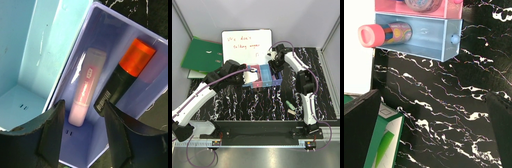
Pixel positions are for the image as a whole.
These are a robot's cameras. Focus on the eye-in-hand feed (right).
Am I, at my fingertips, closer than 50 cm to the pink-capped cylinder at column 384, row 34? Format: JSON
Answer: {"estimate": true}
